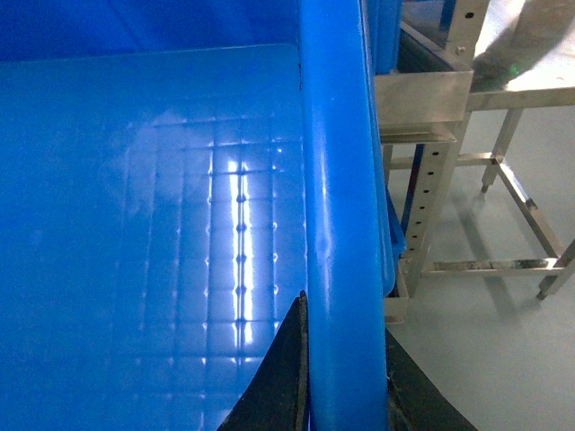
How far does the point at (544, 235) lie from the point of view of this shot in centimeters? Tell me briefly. 121 cm.
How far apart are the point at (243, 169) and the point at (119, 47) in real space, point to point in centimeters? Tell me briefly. approx 14 cm
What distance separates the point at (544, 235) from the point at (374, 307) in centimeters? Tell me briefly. Estimated: 141 cm.
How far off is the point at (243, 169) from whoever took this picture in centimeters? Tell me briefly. About 25 cm from the camera.
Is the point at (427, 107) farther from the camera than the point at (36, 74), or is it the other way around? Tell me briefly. Looks like the point at (427, 107).
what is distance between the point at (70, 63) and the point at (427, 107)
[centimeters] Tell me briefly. Somewhere around 43 cm.
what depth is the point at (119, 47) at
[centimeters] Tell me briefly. Roughly 28 cm from the viewpoint.
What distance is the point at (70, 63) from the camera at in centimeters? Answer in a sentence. It's 28 cm away.
